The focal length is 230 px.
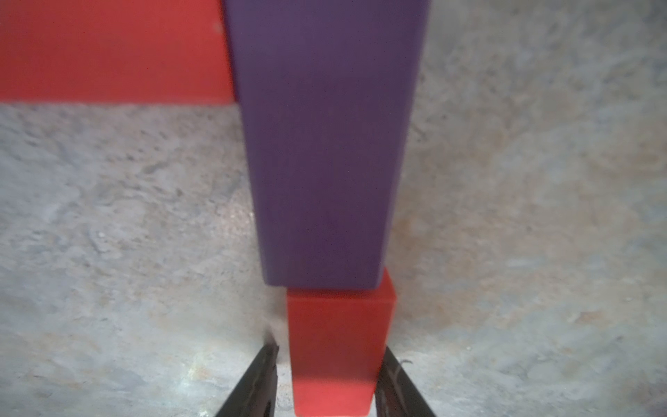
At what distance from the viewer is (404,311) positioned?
0.087 meters

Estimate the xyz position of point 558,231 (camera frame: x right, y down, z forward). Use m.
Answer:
(0.071, 0.004, 0.070)

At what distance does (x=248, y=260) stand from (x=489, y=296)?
8.5 cm

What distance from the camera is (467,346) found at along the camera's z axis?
9.6 cm

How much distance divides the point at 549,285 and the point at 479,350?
0.120ft

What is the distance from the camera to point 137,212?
0.226 ft

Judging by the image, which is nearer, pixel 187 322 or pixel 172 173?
pixel 172 173

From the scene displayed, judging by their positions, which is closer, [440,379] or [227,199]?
[227,199]

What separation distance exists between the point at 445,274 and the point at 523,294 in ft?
0.100

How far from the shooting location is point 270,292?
0.273ft

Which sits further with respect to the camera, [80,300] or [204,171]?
[80,300]

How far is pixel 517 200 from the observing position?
6.6 cm

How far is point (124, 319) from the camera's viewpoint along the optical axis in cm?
9.1

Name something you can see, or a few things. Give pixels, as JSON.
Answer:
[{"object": "purple block", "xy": [324, 144]}, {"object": "small red block", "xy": [337, 343]}]

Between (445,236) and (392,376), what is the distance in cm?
4.4

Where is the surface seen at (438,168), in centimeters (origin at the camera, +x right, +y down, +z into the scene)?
(3.0, -1.2, 6.2)

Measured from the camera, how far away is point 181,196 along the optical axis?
2.61 inches

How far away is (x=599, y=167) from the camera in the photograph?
6.1cm
